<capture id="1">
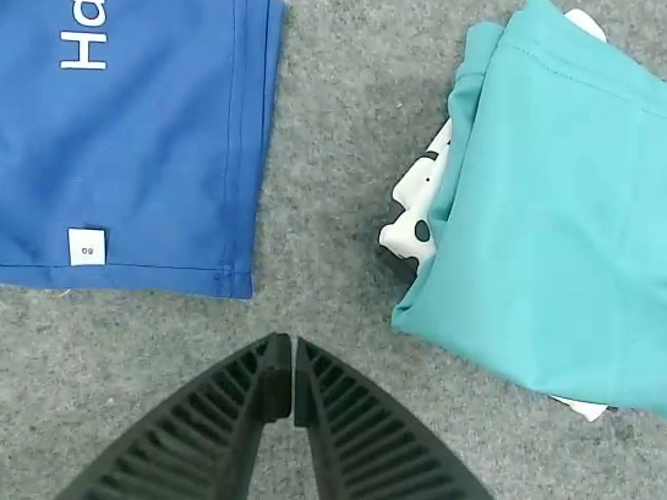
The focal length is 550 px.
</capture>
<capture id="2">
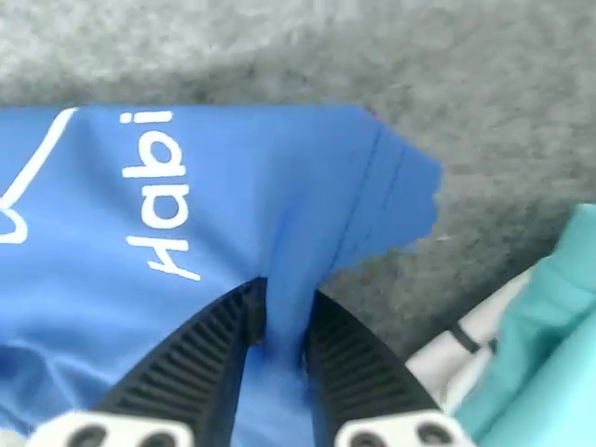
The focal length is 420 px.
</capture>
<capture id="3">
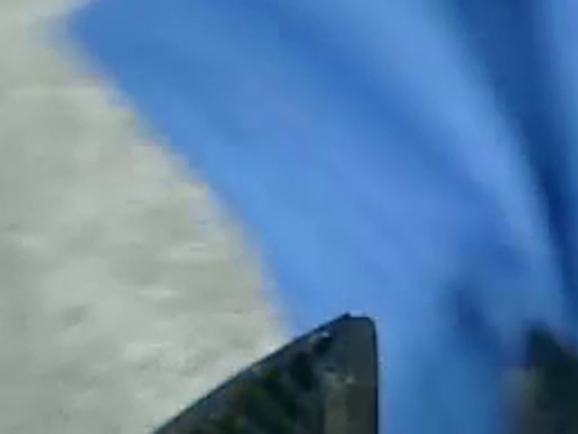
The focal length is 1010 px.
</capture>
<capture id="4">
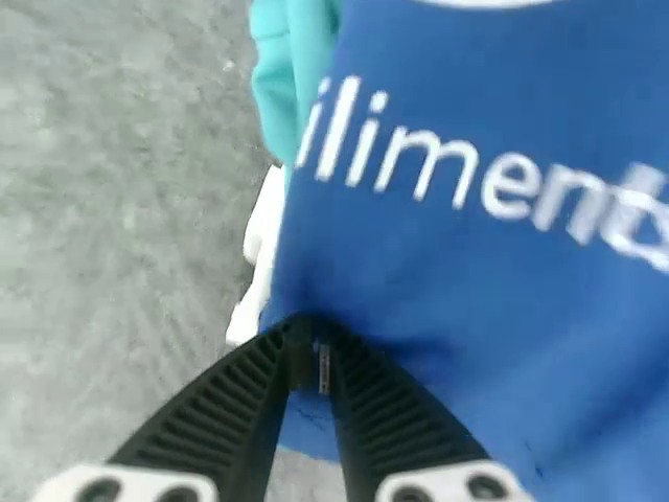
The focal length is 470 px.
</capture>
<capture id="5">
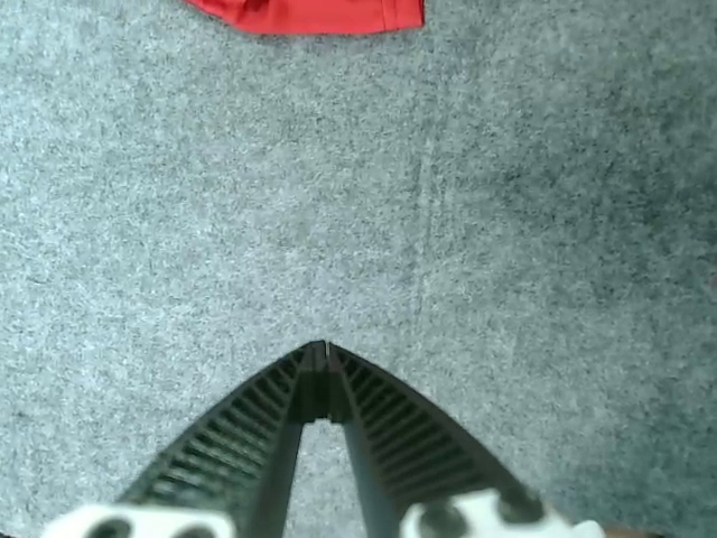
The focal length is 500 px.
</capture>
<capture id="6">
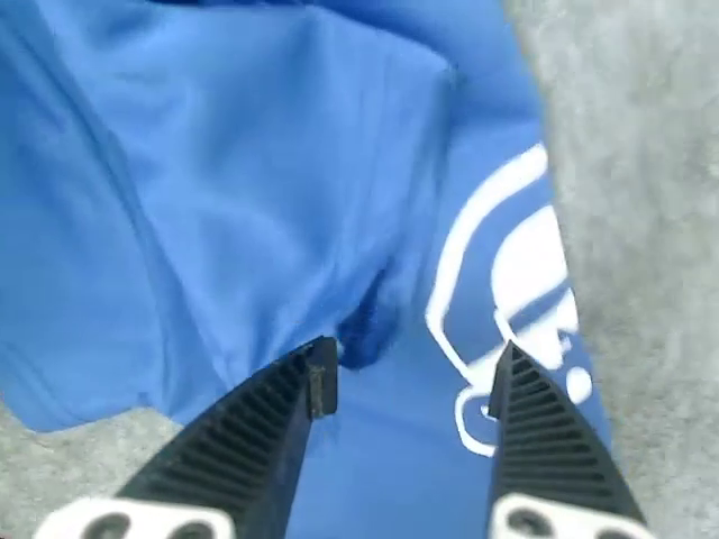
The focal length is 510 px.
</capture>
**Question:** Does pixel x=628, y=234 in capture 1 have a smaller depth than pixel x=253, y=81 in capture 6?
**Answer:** No

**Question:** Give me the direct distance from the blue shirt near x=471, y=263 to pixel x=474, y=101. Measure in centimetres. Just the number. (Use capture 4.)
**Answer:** 3.6

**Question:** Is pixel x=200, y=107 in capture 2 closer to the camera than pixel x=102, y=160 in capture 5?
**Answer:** Yes

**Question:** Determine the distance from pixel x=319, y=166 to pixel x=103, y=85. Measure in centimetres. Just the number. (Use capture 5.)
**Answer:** 12.9

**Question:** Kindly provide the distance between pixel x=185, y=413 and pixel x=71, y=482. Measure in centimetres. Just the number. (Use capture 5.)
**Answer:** 8.7

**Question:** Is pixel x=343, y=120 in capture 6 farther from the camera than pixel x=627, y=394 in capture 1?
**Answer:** No

